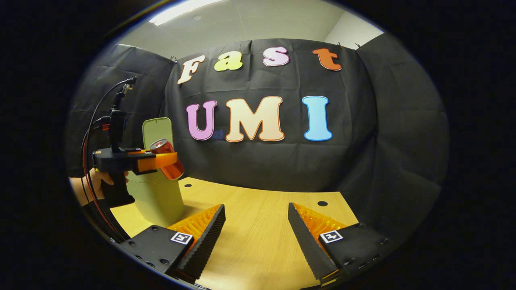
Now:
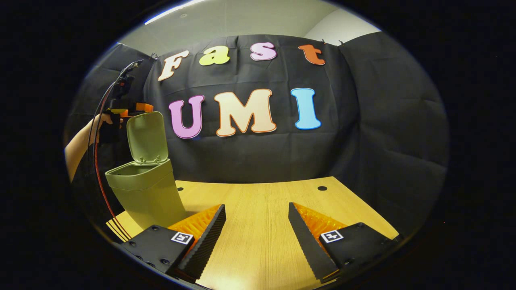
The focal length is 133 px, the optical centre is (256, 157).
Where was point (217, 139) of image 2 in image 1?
[226, 143]
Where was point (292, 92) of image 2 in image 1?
[304, 100]
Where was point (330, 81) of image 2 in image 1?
[346, 88]
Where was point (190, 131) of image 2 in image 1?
[204, 134]
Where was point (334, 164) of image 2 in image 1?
[342, 180]
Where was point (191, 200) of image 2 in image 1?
[197, 197]
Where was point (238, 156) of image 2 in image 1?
[245, 162]
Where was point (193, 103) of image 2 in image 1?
[207, 108]
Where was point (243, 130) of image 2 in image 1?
[251, 137]
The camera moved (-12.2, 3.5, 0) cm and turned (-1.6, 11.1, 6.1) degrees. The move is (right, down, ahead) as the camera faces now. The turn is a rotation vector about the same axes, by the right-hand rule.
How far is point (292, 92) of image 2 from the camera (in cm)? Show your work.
In image 1: (304, 100)
Lens distortion: too large to triangulate
Depth by eye ≈ 72.0 cm
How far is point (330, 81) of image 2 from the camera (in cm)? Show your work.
In image 1: (346, 88)
Lens distortion: too large to triangulate
Depth by eye ≈ 68.9 cm
